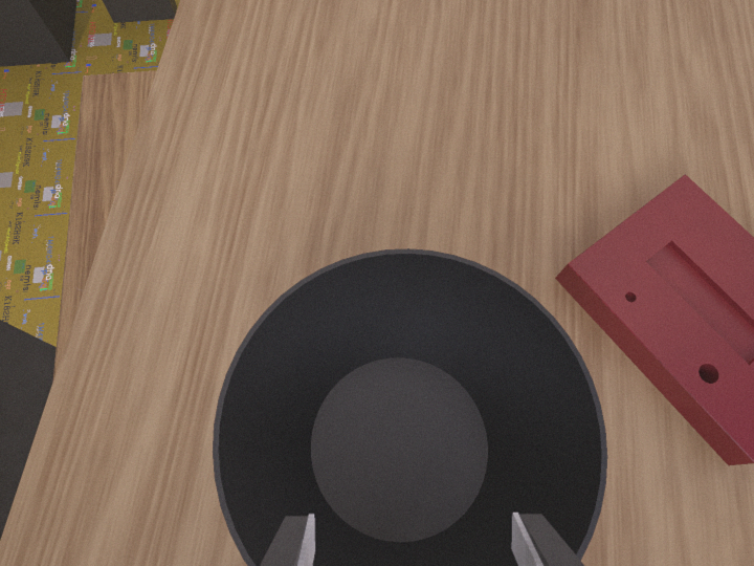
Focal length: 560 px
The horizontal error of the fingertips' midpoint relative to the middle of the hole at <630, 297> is 17 centimeters.
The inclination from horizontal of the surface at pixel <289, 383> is 65 degrees.
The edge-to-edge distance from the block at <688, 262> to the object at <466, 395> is 7 centimeters.
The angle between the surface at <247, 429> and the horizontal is 72 degrees.
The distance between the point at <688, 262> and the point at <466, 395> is 15 centimeters.
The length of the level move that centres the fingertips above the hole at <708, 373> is 17 centimeters.
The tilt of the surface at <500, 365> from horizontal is 65 degrees.
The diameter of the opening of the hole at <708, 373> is 1 centimeter.
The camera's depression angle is 69 degrees.
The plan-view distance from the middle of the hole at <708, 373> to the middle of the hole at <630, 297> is 5 centimeters.
